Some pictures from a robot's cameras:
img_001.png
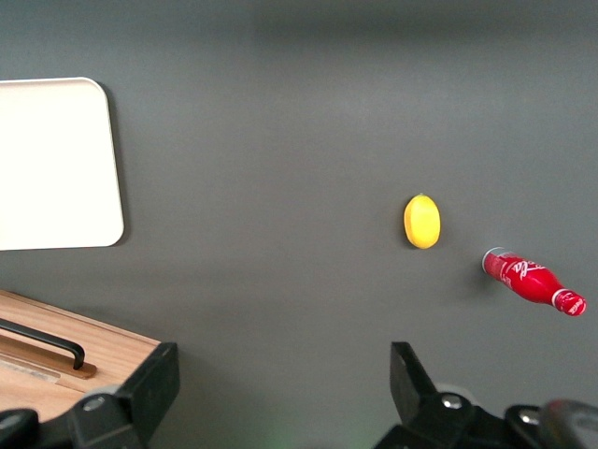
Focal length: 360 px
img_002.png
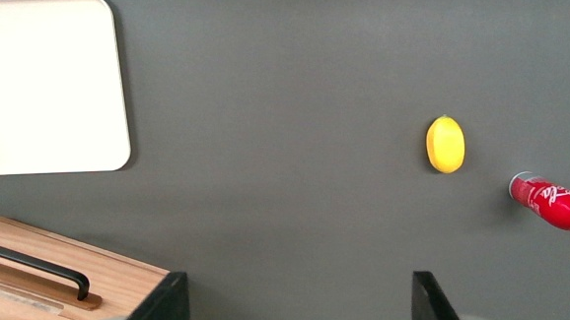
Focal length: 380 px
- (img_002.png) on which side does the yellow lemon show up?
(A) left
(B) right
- (B)
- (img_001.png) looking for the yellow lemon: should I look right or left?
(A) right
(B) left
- (A)
